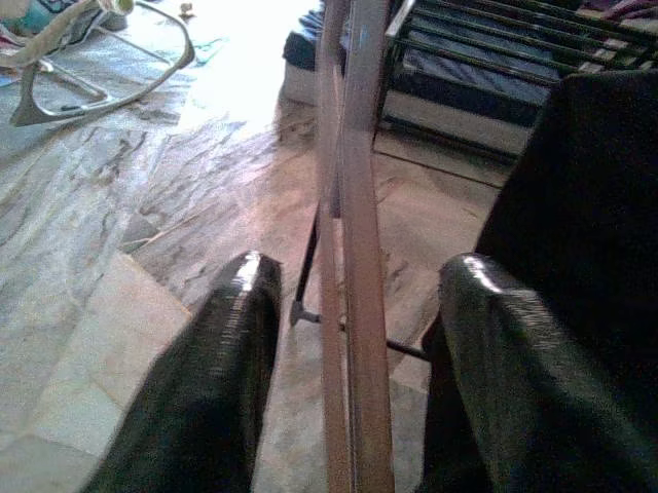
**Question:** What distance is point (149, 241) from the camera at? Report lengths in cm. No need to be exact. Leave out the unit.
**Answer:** 93

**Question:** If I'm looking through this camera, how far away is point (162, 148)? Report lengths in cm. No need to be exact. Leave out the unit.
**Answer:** 113

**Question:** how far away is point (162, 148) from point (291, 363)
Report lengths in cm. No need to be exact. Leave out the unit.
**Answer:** 70

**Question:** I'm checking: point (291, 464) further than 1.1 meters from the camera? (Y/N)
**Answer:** N.

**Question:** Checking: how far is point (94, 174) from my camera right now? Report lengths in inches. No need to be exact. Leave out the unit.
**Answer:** 41

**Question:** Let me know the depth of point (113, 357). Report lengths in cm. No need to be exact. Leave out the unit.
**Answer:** 76

